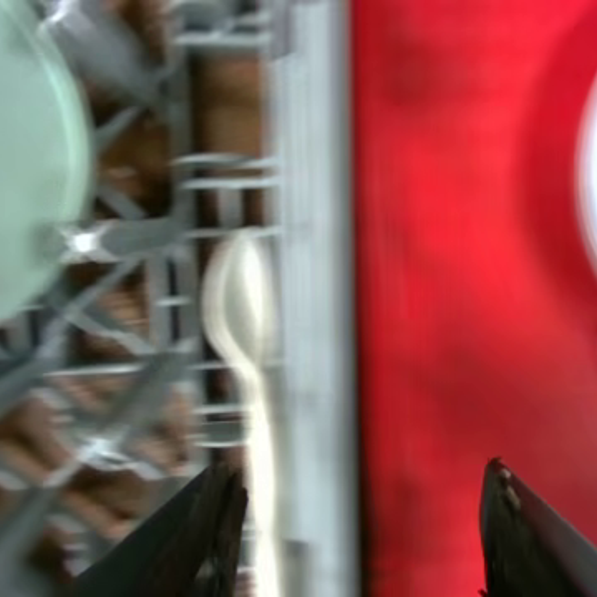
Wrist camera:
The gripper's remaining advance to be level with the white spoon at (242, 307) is 12.4 centimeters.
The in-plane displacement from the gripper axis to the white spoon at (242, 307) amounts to 4.8 centimeters left and 2.6 centimeters down.
